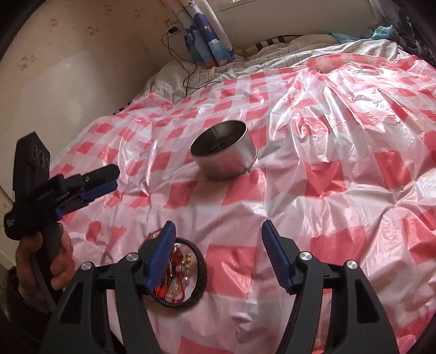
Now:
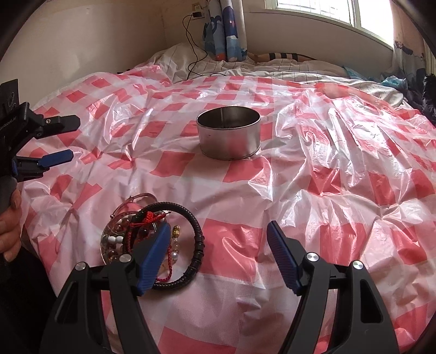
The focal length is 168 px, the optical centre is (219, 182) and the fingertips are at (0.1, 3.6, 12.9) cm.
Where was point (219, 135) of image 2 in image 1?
[212, 160]
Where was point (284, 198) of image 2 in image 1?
[277, 213]
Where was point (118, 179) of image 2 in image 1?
[138, 218]
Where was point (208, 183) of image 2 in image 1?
[209, 209]
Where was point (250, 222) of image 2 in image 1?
[246, 242]
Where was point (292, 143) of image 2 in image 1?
[286, 144]
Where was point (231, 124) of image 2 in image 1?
[227, 139]
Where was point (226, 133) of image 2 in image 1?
[218, 156]
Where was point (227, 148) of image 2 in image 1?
[224, 168]
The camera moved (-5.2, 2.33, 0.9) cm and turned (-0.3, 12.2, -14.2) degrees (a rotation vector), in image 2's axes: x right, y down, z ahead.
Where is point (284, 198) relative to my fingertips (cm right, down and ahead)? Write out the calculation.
Match in image 1: (277, 213)
Lens distortion: small
With the camera's turn undone = (277, 213) rotated by (0.3, -12.2, 14.2) degrees = (231, 219)
Parallax in x = 231 - 284 = -53 px
Pixels from centre = 231 - 219 = 12 px
Depth = (focal length * move right - pixels from centre * move ahead) / parallax = (168 * (-5.2) - 12 * 0.9) / (-53) = (-873.6 - 10.8) / (-53) = -884.4 / (-53) = 16.7 cm
Right of the camera: about 6.9 cm
Down from the camera: about 1.7 cm
Offset = (right, down, depth) - fingertips = (6.9, 1.7, 16.7) - (0.1, 3.6, 12.9) = (6.8, -1.9, 3.8) cm
Between the fingers? no
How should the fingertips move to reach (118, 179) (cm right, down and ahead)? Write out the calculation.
Match in image 1: (138, 218)
Lens distortion: too large to triangulate
Estimated depth: about 22.1 cm
Right of the camera: about -15.2 cm
Down from the camera: about -0.6 cm
Offset = (right, down, depth) - fingertips = (-15.2, -0.6, 22.1) - (0.1, 3.6, 12.9) = (-15.3, -4.2, 9.2) cm
Between the fingers? no
